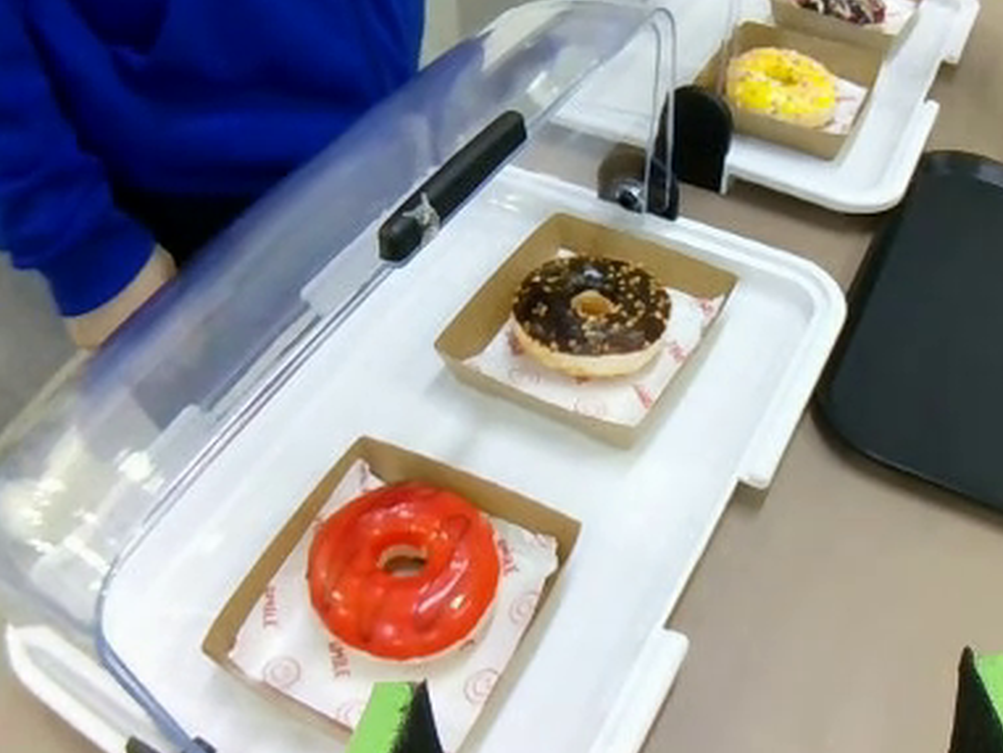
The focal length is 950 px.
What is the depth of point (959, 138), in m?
0.768
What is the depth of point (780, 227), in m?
0.669
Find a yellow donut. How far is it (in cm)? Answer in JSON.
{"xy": [785, 85], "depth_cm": 74.3}
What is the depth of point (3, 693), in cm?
41.5
